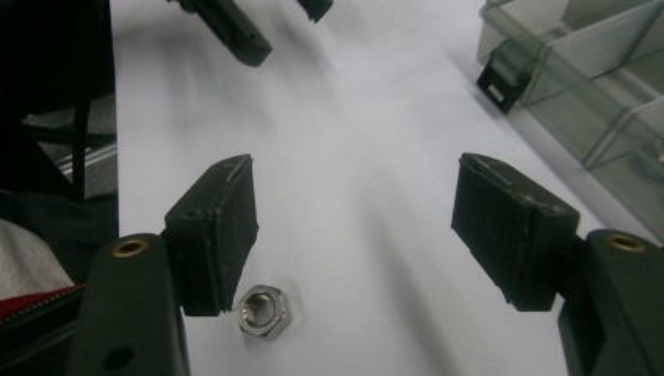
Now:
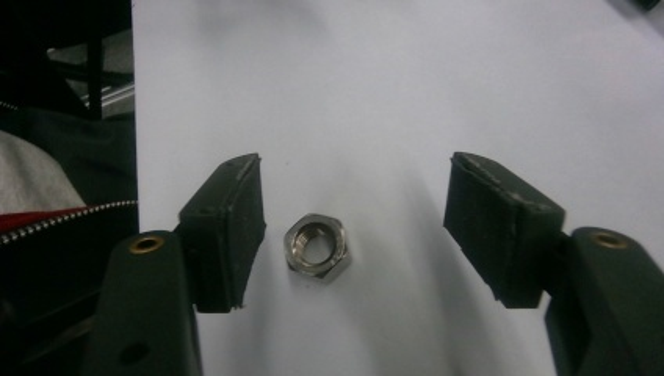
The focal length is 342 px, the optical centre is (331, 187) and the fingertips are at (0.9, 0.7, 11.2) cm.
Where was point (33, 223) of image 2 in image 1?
[31, 305]
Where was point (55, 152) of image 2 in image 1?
[45, 235]
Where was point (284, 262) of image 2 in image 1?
[237, 325]
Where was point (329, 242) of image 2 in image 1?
[272, 306]
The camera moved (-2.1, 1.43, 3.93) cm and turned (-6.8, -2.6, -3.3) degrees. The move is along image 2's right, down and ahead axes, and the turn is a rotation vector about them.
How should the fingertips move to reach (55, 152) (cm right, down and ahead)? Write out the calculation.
Match in image 1: (45, 235)
Lens distortion: small
With the camera's turn undone = (45, 235) rotated by (6.8, 2.6, 3.3) degrees = (71, 178)
Shift in y = 178 − 152 = 26 px
Pixels from centre = 178 − 187 = -9 px
Depth = (focal length × move down − pixels from centre × move ahead) ÷ shift = (342 × 1.43 − (-9) × 3.93) ÷ 26 = (489.06 − (-35.37)) ÷ 26 = 524.43 ÷ 26 = 20.2 cm
Right of the camera ≈ -16.5 cm
Down from the camera ≈ -2.1 cm
Offset = (right, down, depth) − fingertips = (-16.5, -2.1, 20.2) − (0.9, 0.7, 11.2) = (-17.4, -2.8, 9.0) cm
Between the fingers? no
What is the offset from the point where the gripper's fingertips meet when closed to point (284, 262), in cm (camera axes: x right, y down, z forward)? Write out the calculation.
Match in image 1: (237, 325)
Lens distortion: small
With the camera's turn undone = (237, 325) rotated by (6.8, 2.6, 3.3) degrees = (250, 274)
Shift in x = 250 − 284 = -34 px
Pixels from centre = 250 − 331 = -81 px
Depth = (focal length × move right − pixels from centre × move ahead) ÷ shift = (342 × (-2.1) − (-81) × 3.93) ÷ (-34) = (-718.2 − (-318.33)) ÷ (-34) = -399.87 ÷ (-34) = 11.8 cm
Right of the camera = (x − centre x) × depth ÷ focal length = (284 − 331) × 11.8 ÷ 342 = -1.6 cm
Down from the camera = (y − centre y) × depth ÷ focal length = (262 − 187) × 11.8 ÷ 342 = 2.6 cm
Offset = (right, down, depth) − fingertips = (-1.6, 2.6, 11.8) − (0.9, 0.7, 11.2) = (-2.5, 1.9, 0.6) cm
Between the fingers? no
